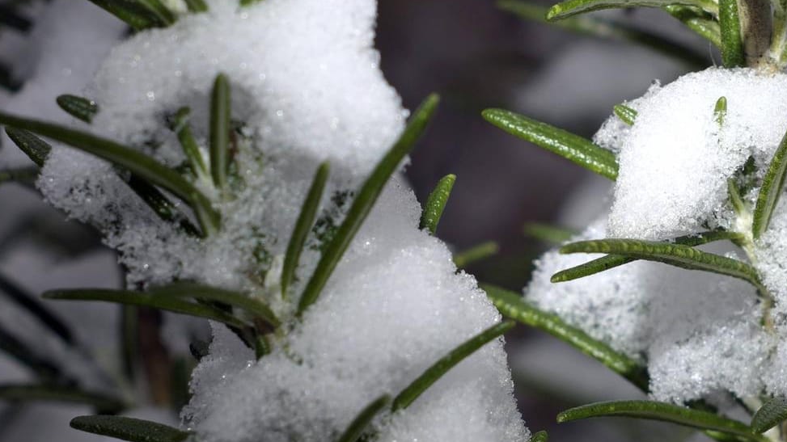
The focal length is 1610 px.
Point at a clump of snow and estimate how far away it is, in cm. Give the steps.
Location: (272, 106)
Endpoints: (107, 230), (372, 6)
Apparent span = √((372 - 107)² + (230 - 6)²) = 347 px
Actual span ≈ 2.1 cm
Distance from the camera = focal length · actual span / apparent span = 1610 · 2.1 / 347 = 9.7 cm
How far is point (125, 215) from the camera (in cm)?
10.6
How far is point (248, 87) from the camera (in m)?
0.097
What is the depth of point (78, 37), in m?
0.139
